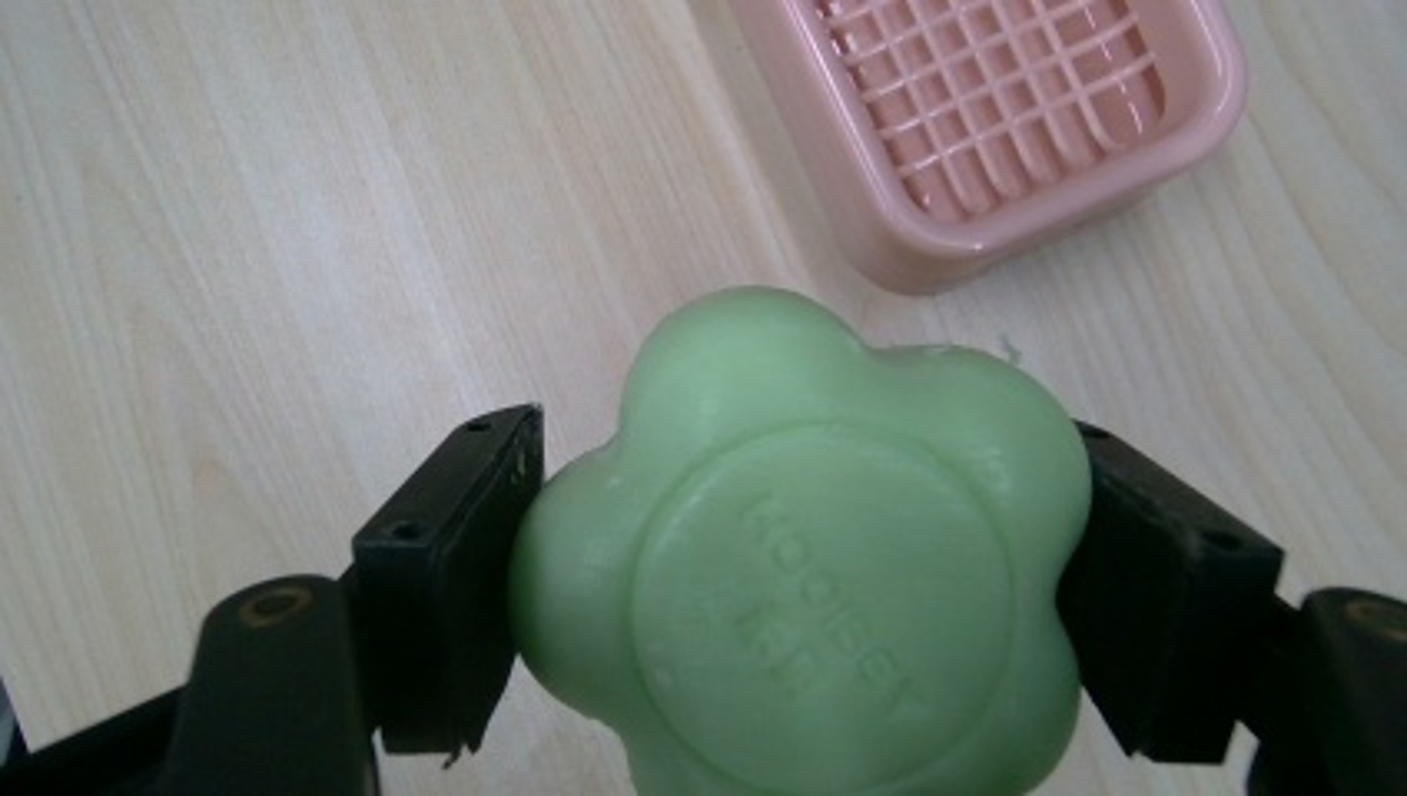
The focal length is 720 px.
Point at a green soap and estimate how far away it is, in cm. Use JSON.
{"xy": [788, 562], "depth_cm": 6.7}
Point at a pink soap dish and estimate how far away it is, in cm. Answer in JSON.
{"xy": [990, 117], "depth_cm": 16.7}
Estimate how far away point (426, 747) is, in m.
0.069
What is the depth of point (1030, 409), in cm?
7.4
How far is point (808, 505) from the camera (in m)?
0.066
